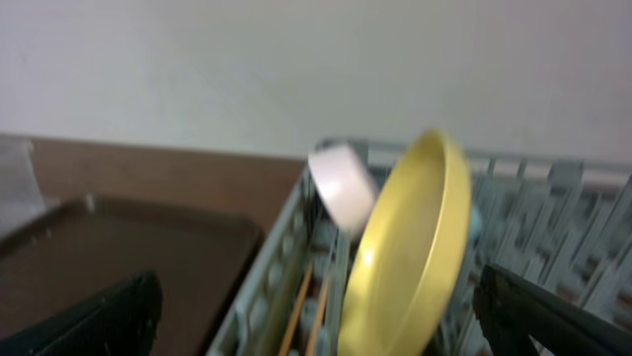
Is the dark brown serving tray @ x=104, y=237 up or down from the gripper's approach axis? For pointing at the dark brown serving tray @ x=104, y=237, the required vertical shift in the end effector's frame is down.
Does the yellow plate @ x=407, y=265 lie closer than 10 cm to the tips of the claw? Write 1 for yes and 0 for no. 0
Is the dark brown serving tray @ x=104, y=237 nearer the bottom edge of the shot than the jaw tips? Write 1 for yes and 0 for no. 0.
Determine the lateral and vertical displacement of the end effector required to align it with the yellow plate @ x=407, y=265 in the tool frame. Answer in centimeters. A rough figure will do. The alignment correction needed for the yellow plate @ x=407, y=265 in gripper coordinates is 8 cm to the right and 10 cm down.
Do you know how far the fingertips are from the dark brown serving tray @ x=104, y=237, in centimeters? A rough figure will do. About 41 cm from the dark brown serving tray @ x=104, y=237.
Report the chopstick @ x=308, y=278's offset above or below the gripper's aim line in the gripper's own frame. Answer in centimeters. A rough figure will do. The gripper's vertical error to the chopstick @ x=308, y=278, expressed in its own frame, is 17 cm down.
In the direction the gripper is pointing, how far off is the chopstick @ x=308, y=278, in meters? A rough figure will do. The chopstick @ x=308, y=278 is 0.19 m ahead.
